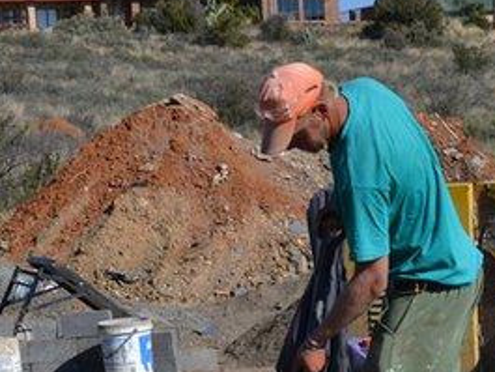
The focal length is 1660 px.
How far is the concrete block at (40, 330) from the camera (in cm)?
1121.9
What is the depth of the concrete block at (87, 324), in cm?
1126.6
